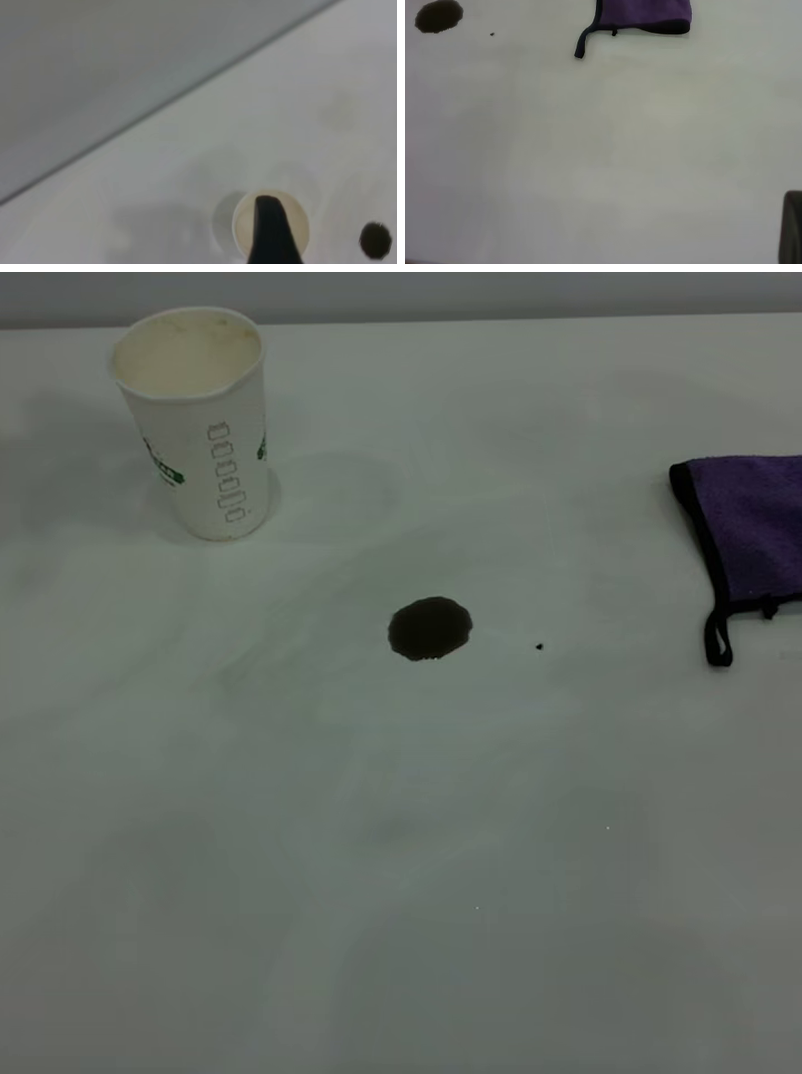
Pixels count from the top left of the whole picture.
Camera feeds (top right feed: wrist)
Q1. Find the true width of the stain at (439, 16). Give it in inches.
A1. 2.1 inches.

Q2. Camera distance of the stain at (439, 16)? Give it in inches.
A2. 22.6 inches.

